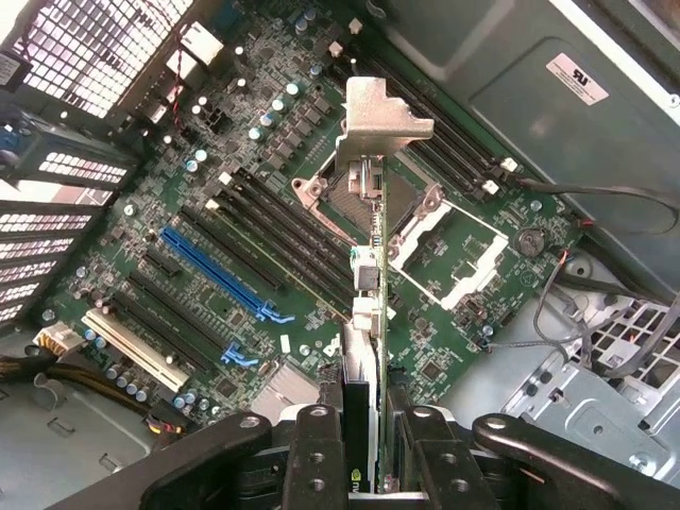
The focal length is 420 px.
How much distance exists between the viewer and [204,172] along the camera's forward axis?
302 mm

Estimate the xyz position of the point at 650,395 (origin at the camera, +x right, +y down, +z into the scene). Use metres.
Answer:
(0.192, 0.084, 0.255)

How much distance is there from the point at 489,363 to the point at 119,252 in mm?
302

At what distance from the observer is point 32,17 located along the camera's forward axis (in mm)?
156

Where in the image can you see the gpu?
(369,285)

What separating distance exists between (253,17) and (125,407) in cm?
29.9

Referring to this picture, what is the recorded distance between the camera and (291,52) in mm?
296

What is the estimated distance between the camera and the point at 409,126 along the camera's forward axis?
0.386 feet

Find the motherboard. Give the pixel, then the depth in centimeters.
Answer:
(124,224), 30.5 centimeters

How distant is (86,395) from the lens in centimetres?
29.3

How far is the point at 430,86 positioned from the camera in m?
0.301

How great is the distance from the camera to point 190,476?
84 millimetres

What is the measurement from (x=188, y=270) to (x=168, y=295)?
2.4 centimetres

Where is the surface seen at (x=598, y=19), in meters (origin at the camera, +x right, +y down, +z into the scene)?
(0.099, -0.092, 0.158)

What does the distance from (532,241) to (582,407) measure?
121 mm

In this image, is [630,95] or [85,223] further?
[85,223]

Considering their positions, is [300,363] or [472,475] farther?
[300,363]

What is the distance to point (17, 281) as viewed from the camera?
26.6cm

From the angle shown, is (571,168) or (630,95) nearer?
(630,95)
